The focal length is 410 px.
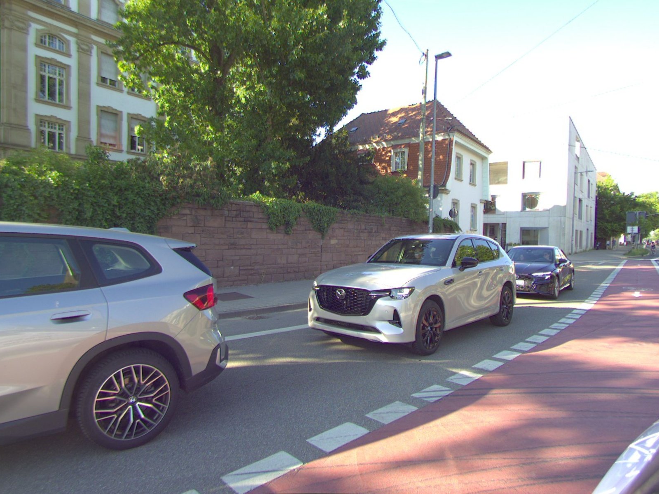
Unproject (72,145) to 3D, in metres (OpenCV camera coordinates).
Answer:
(-17.60, -6.67, 27.31)

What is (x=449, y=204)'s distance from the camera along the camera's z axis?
87.6ft

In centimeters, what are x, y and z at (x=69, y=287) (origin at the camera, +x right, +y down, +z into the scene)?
(-181, 27, 278)

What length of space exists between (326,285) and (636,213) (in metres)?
72.9

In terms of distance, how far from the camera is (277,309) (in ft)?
30.3

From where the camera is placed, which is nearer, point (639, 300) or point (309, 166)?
point (639, 300)

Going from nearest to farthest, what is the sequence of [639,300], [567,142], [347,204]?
[639,300] < [347,204] < [567,142]

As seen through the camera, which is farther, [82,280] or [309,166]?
[309,166]

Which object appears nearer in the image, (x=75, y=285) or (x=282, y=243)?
(x=75, y=285)

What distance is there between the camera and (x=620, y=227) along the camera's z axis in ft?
217

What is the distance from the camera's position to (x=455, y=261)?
21.0 feet

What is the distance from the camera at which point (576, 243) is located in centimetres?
4672

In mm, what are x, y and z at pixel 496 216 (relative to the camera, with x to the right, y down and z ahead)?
(18448, -3221, 46013)

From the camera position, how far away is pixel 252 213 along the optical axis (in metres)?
12.0

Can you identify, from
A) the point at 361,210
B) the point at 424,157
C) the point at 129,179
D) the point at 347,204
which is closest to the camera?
the point at 129,179

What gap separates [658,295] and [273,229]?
1097 centimetres

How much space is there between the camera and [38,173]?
339 inches

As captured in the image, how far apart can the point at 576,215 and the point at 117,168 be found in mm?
46594

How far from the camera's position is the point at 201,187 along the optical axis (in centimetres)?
1049

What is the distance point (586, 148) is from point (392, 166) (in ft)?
117

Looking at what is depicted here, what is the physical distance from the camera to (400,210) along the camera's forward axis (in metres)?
19.7

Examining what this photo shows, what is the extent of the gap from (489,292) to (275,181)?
1291 centimetres

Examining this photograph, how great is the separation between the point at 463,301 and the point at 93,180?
8.03 metres
